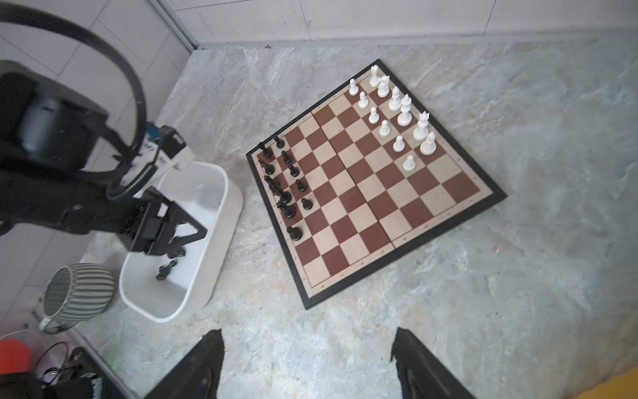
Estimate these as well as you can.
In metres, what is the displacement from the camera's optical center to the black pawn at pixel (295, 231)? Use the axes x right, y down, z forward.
(-0.017, 0.024, 0.340)
